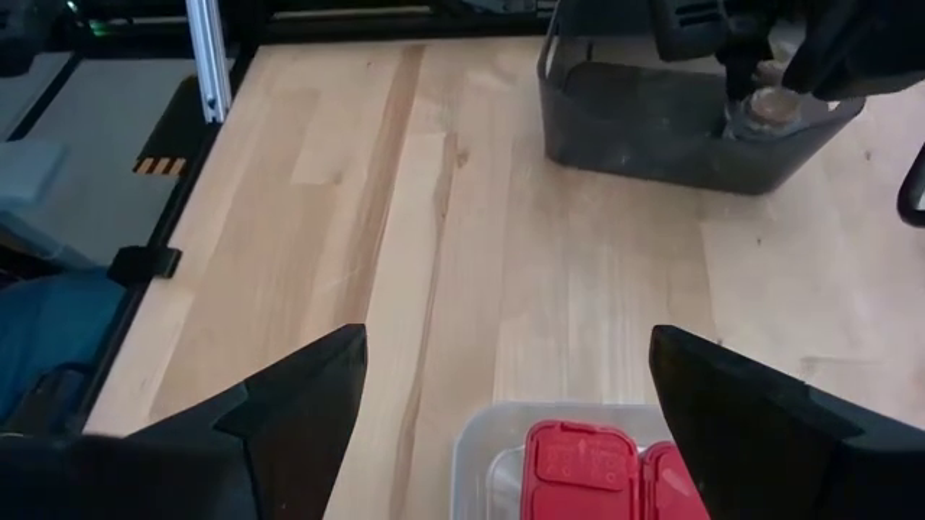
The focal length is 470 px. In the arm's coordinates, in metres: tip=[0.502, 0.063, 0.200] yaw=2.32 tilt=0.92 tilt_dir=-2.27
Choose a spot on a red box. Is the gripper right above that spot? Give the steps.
Red box: at (583, 475)
Going straight down, the gripper lands at: (528, 438)
Error right in the image ~ 0.022 m
Error up in the image ~ -0.015 m
Image right, in the arm's axes = (cos(yaw), sin(yaw)) = (cos(2.32), sin(2.32)) = (-0.681, 0.732)
Image up, in the arm's axes = (-sin(yaw), cos(yaw)) = (-0.732, -0.681)
Move = error right * image right + error up * image up = 0.022 * (-0.681, 0.732) + (-0.015) * (-0.732, -0.681) = (-0.004, 0.026) m
New position = tip + move = (0.502, 0.063) + (-0.004, 0.026) = (0.498, 0.089) m
Length of the move = sqrt((-0.004)**2 + 0.026**2) = 0.026 m
Lined up (within 0.02 m)? 0.026 >= 0.02, so no
